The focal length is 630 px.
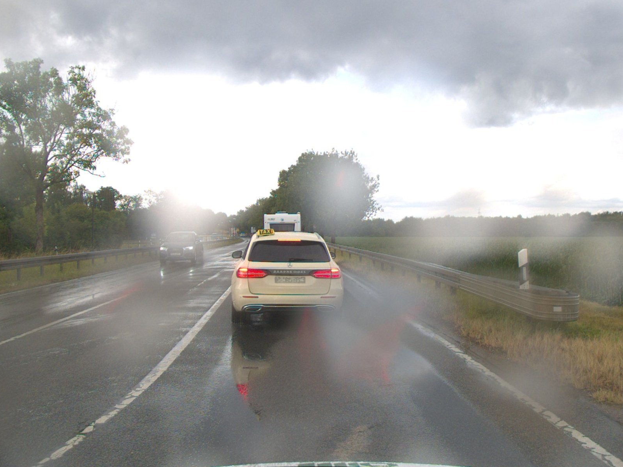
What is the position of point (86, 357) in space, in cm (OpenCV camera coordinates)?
(-272, 144, 763)

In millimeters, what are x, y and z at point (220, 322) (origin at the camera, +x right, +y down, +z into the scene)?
(-1534, 1438, 10619)

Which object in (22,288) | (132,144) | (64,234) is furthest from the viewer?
(64,234)

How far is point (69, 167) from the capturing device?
3743 cm

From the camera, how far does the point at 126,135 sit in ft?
121

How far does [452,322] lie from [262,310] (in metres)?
3.18

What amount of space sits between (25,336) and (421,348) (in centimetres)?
580

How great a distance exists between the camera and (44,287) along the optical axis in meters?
19.2

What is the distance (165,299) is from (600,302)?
1334 cm

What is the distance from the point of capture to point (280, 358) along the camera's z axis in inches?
297

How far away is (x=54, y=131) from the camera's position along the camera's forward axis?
35228 mm

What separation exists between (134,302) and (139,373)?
7406 millimetres

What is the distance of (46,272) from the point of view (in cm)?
2489

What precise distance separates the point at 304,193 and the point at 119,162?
1438 inches

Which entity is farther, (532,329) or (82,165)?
(82,165)

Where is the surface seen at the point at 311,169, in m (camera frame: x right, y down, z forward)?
(-0.03, -7.15, 73.66)

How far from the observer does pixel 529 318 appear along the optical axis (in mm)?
9228

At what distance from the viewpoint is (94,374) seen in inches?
264

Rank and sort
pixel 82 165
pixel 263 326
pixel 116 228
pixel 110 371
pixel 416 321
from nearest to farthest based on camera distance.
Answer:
pixel 110 371 → pixel 263 326 → pixel 416 321 → pixel 82 165 → pixel 116 228

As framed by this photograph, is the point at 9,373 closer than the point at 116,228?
Yes

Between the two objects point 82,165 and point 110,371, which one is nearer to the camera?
point 110,371

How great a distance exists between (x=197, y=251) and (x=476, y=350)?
24.9m

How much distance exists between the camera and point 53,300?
1462cm
